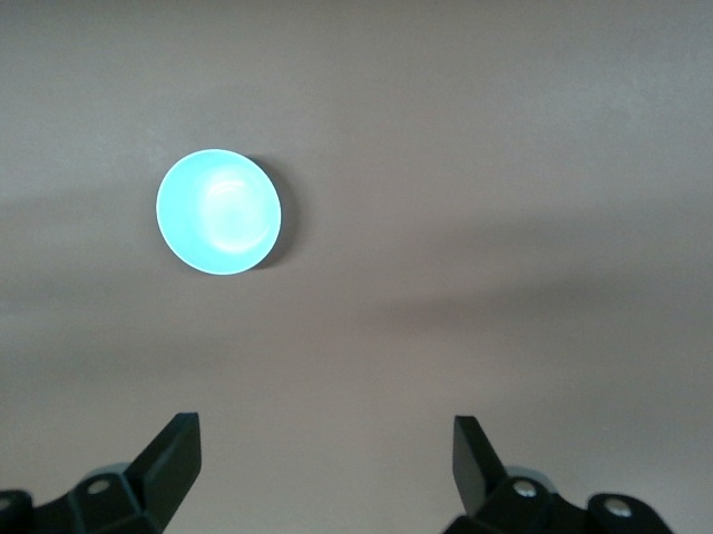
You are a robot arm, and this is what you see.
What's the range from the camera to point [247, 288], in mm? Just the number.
474

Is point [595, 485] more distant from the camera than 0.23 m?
yes

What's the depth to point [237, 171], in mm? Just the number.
435

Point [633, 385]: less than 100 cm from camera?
yes

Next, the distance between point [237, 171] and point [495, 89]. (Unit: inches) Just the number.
10.7

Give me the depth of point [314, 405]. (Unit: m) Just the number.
0.501

